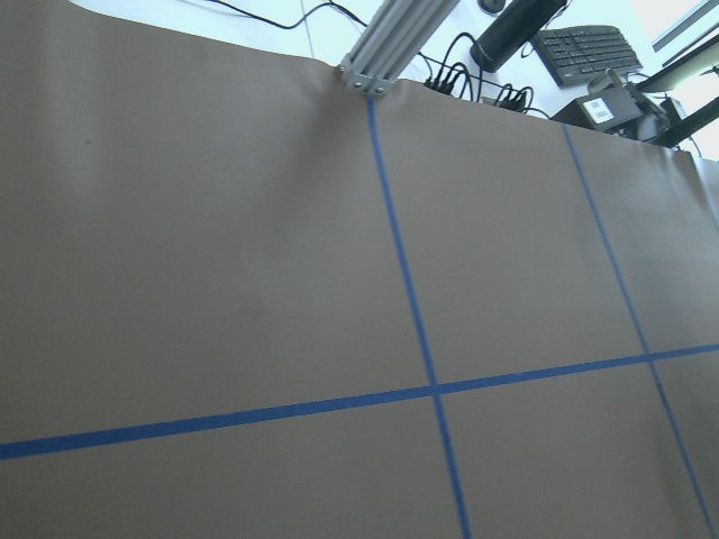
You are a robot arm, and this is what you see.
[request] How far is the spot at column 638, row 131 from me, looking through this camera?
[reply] The camera is 109.3 centimeters from the spot at column 638, row 131.
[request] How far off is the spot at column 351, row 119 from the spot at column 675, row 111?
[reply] Estimated: 86.8 centimeters.
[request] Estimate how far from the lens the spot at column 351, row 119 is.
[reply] Roughly 63.7 centimeters from the viewpoint.
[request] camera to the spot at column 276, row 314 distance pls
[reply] That's 48.3 centimeters.
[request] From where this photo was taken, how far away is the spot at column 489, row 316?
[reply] Depth: 63.8 centimeters.
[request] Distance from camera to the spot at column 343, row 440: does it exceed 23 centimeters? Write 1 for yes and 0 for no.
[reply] 1
